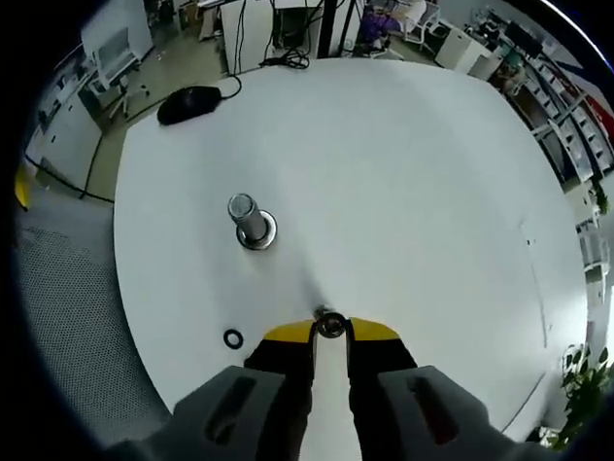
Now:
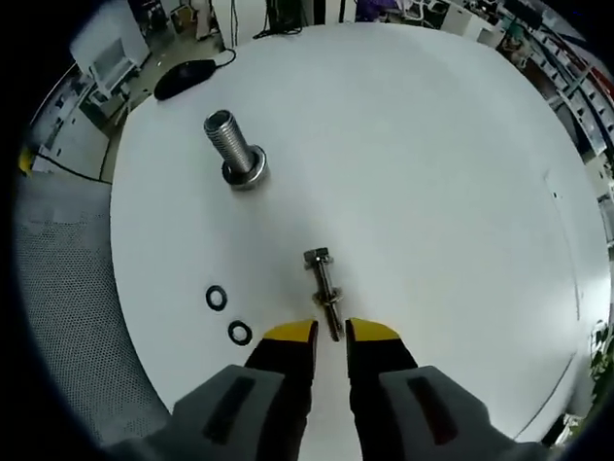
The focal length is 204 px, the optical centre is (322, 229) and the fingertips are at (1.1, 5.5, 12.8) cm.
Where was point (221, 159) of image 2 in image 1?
[235, 226]
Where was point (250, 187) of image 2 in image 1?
[260, 249]
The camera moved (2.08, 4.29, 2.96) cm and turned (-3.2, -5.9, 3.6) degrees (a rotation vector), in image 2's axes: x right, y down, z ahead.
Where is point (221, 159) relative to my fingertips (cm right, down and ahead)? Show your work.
Same point in image 1: (235, 226)
Lens distortion: too large to triangulate
Depth ≈ 16.3 cm
Right of the camera ≈ -9.3 cm
Down from the camera ≈ -6.5 cm
Offset = (right, down, depth) - fingertips = (-9.3, -6.5, 16.3) - (1.1, 5.5, 12.8) = (-10.4, -12.0, 3.5) cm
Would closing now pinch that exact spot? no
